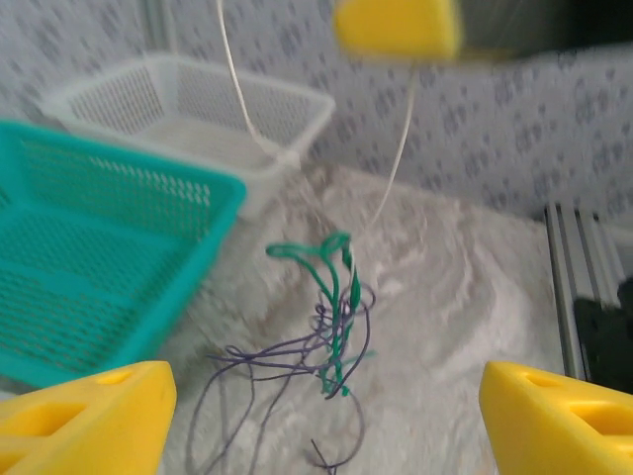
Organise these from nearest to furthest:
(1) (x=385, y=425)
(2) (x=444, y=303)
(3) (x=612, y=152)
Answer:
(1) (x=385, y=425) → (2) (x=444, y=303) → (3) (x=612, y=152)

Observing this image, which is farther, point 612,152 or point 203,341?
point 612,152

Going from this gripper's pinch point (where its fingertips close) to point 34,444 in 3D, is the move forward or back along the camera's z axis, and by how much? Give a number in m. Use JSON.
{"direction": "back", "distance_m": 0.034}

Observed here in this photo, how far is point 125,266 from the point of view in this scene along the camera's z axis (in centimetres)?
45.4

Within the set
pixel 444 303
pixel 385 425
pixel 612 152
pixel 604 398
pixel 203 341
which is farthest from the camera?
pixel 612 152

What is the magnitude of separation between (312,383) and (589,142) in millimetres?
540

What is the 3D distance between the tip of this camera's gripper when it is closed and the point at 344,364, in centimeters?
31.7

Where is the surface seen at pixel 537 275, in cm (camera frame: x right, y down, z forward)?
(29.2, 5.0, 51.9)

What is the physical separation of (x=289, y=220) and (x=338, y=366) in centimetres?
23.1

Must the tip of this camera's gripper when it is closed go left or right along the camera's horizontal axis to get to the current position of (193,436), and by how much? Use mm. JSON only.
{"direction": "left", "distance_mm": 111}

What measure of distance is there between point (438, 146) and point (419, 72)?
128mm

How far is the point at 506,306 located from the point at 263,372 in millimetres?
303

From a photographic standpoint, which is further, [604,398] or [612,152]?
[612,152]

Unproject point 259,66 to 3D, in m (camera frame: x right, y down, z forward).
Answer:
(-0.108, -0.299, 0.675)

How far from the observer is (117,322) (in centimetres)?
39.9

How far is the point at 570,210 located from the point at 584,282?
17.4 cm

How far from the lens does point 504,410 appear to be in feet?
0.272

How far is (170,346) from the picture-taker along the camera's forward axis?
1.275 feet

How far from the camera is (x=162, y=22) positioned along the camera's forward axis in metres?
0.666

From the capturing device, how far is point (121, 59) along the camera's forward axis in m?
0.642

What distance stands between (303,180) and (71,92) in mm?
352

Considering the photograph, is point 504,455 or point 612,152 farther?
point 612,152

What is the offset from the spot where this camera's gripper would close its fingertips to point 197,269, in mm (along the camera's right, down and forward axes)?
(-107, -8, 238)

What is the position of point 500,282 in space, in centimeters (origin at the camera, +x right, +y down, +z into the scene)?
(23.4, 5.8, 50.3)

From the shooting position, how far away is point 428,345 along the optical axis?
1.383 ft

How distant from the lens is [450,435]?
35.4cm

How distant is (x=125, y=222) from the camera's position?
49.3 centimetres
